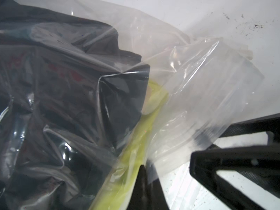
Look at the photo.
If I'm looking through this camera, how far away is the surface at (154, 181) (centimeters)? Digits only.
7.4

Distance from camera to the surface at (183, 32): does it exceed 10 centimetres? Reply YES or NO.
YES

Which of the surface at (168, 187) and the surface at (243, 29) is the camera farther from?
surface at (243, 29)

In this picture, how far from the camera is the surface at (222, 17) (centimeters)? Digits only.
25.0

How much farther from the viewer is the surface at (152, 16) than the surface at (273, 73) (centimeters)? Digits only.
6.3

